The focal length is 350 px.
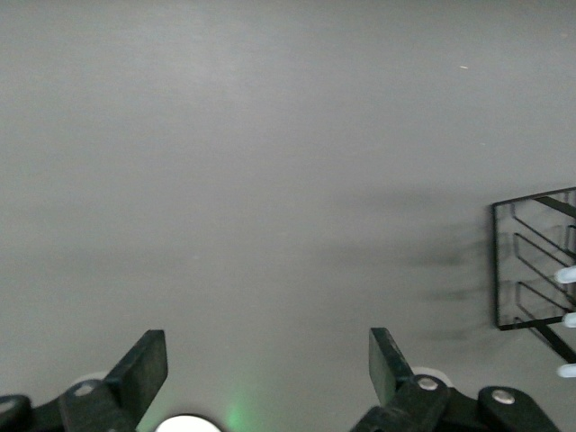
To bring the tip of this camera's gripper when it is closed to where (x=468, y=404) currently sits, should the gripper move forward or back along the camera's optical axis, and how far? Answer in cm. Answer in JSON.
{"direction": "back", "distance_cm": 6.3}

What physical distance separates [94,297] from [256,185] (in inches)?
14.66

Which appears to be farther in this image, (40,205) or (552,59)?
(40,205)

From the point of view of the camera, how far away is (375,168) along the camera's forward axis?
1.738 feet

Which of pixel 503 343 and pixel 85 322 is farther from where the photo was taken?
pixel 85 322

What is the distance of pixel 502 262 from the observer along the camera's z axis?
1.830ft

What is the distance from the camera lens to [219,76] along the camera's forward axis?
1.655 feet

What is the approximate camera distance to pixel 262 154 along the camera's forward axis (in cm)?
53.4

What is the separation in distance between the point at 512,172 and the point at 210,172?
1.505 feet

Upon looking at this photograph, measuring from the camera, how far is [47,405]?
10.7cm

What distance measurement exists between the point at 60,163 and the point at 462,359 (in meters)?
0.763

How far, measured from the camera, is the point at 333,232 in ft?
1.854

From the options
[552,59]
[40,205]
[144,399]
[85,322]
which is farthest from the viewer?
[85,322]

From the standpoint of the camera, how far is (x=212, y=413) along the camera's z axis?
697 mm

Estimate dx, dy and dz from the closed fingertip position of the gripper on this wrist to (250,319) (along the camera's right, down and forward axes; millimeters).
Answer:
(-62, 117, 460)

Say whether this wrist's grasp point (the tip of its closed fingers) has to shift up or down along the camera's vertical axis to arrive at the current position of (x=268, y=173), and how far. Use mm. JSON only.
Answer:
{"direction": "up", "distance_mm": 135}

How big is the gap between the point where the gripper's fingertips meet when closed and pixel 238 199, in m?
0.412

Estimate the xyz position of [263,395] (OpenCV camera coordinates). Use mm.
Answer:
(-54, 341, 674)

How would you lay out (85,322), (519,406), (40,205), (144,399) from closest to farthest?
(519,406) → (144,399) → (40,205) → (85,322)

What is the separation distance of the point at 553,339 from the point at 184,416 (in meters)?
0.701

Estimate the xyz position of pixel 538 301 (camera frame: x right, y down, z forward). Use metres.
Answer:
(0.412, 0.136, 0.574)

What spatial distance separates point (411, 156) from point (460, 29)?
177 mm

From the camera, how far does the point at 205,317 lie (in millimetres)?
630

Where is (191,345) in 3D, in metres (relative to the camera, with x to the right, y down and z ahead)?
(-0.187, 0.235, 0.651)

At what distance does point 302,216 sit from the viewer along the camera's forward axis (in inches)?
22.05

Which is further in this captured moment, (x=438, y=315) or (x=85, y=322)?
(x=85, y=322)

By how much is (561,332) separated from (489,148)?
0.349 m
